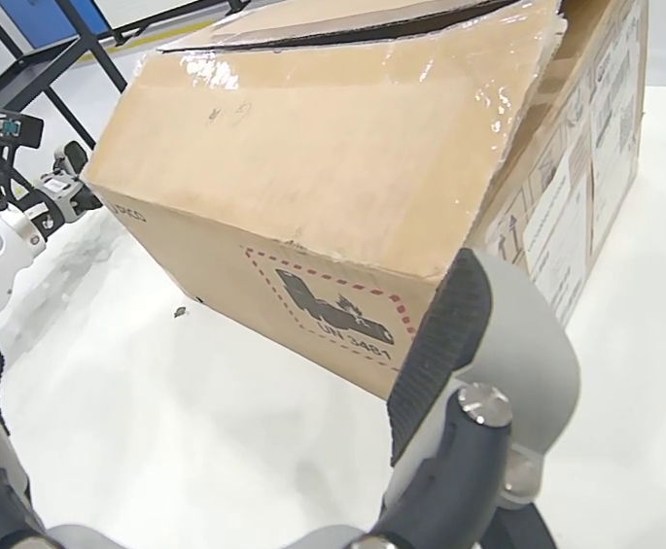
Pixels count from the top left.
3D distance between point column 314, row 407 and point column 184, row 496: 0.111 metres
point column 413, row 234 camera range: 0.185 metres
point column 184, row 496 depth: 0.331 metres
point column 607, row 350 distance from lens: 0.310 metres
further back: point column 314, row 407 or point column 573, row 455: point column 314, row 407
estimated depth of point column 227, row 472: 0.332 metres
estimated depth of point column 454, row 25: 0.211 metres
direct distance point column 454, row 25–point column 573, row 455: 0.227 metres
